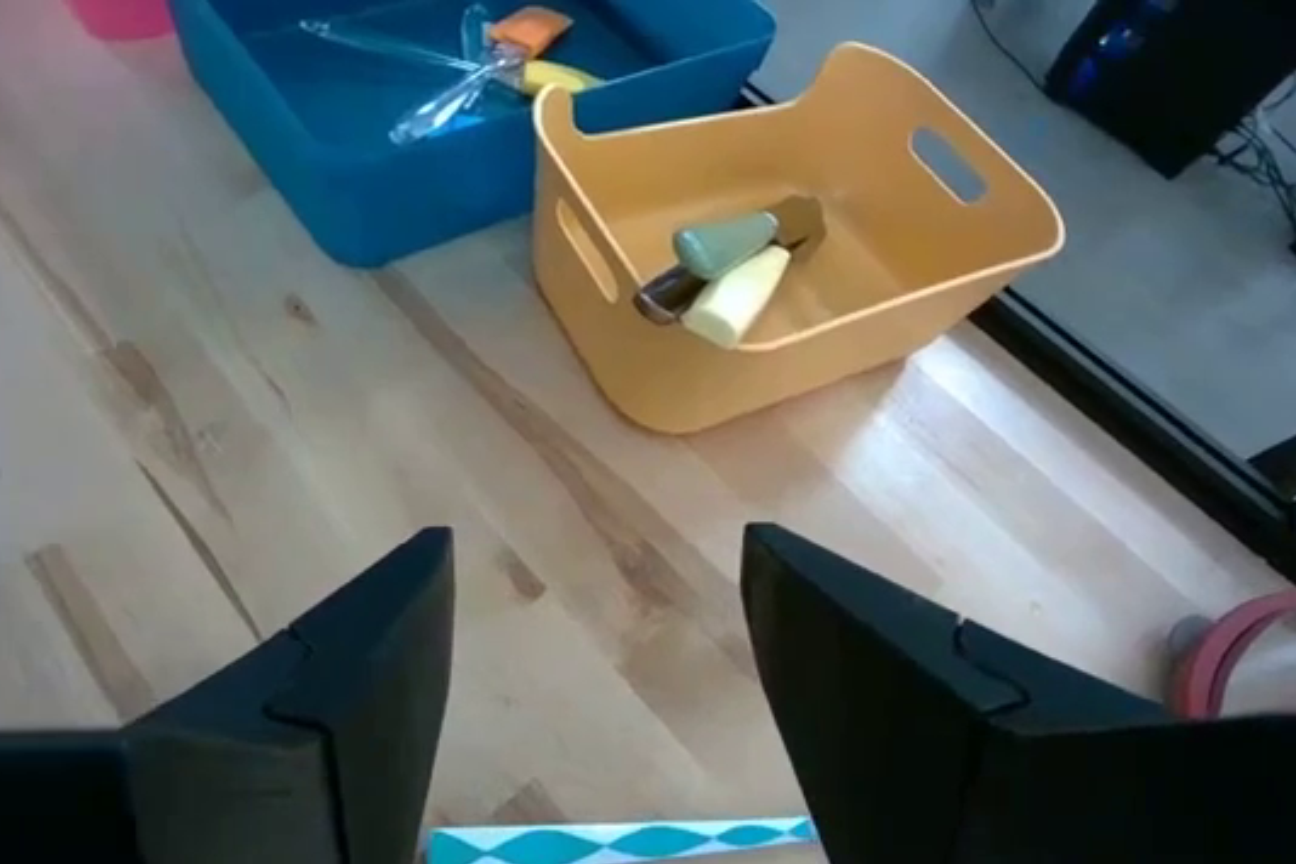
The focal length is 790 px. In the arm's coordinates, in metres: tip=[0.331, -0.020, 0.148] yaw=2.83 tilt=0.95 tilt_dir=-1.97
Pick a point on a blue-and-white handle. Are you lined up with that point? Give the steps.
Blue-and-white handle: at (756, 836)
Where the gripper would land, going straight down: (505, 779)
Error right in the image ≈ 0.078 m
Error up in the image ≈ -0.015 m
Image right, in the arm's axes = (cos(yaw), sin(yaw)) = (cos(2.83), sin(2.83)) = (-0.952, 0.307)
Image up, in the arm's axes = (-sin(yaw), cos(yaw)) = (-0.307, -0.952)
Move = error right · image right + error up · image up = 0.078 · (-0.952, 0.307) + (-0.015) · (-0.307, -0.952) = (-0.070, 0.038) m
Target = tip + move = (0.331, -0.020) + (-0.070, 0.038) = (0.261, 0.018) m
Length of the move = √((-0.070)² + 0.038²) = 0.080 m
Lined up (within 0.02 m)? 0.080 ≥ 0.02, so no
